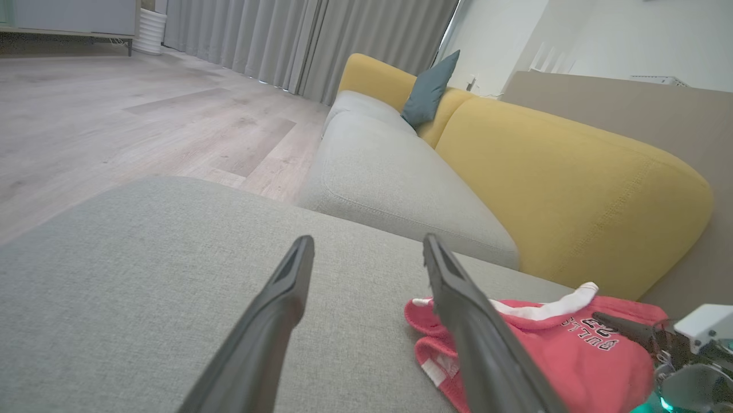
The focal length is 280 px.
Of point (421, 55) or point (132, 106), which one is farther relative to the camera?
point (421, 55)

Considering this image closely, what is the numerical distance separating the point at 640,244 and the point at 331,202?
70.1 cm

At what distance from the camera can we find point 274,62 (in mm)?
3266

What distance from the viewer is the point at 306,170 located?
1.524 meters

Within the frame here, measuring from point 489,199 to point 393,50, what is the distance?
3018 mm

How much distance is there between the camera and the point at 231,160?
1.287 m

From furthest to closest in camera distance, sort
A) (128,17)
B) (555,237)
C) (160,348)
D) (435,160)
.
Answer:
1. (128,17)
2. (435,160)
3. (555,237)
4. (160,348)

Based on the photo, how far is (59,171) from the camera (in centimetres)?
81.9

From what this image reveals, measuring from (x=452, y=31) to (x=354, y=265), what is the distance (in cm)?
356.6

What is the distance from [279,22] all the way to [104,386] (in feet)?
12.481

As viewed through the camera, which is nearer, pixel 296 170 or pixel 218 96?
pixel 296 170

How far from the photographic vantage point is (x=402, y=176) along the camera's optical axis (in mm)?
754

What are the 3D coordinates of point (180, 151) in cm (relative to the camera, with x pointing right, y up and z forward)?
(-80.7, 29.1, 119.5)

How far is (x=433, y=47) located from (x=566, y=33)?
202.5 centimetres

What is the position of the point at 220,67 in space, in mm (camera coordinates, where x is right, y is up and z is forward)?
(-1685, 1753, 3180)

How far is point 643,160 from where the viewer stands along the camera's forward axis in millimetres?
573

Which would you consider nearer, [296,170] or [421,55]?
[296,170]

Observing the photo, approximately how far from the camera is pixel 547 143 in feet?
2.663

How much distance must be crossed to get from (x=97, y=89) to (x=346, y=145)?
156.7 cm

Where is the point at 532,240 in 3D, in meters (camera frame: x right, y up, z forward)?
(0.445, -0.057, 0.743)

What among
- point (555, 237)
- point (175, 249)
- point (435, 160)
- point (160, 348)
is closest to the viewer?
point (160, 348)

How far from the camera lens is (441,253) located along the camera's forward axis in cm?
9.3

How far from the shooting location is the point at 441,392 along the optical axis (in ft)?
0.747
